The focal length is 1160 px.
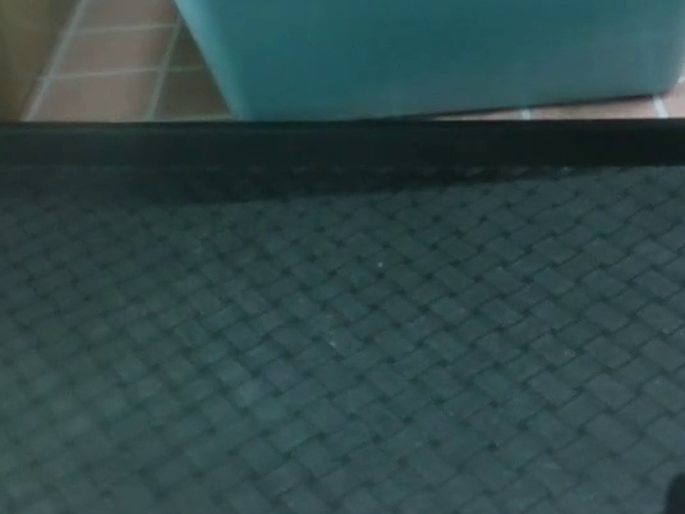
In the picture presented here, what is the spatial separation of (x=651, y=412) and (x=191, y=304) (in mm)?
146

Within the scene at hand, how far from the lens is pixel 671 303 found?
34.5 centimetres

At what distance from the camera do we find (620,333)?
1.110ft

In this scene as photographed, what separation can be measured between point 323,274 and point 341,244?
1.5 cm

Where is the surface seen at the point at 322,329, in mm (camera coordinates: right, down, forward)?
(-6, 22, 355)

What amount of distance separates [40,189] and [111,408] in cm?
11.9

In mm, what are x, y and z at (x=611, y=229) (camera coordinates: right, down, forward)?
(88, -9, 376)

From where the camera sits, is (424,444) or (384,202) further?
(384,202)

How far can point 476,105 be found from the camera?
434 millimetres

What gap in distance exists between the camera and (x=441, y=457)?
311mm

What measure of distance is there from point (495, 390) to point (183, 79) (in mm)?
217

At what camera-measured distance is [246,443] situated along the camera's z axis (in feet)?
1.058

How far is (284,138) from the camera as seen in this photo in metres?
0.418

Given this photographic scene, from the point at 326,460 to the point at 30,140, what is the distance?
18.8 cm

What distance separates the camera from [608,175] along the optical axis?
39.8 cm

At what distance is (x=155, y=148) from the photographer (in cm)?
42.5

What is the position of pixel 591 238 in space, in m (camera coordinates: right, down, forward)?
(0.081, -0.006, 0.373)

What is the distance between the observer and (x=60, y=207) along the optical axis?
1.368 feet

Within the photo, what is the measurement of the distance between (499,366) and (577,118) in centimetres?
13.3

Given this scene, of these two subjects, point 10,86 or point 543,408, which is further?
point 10,86
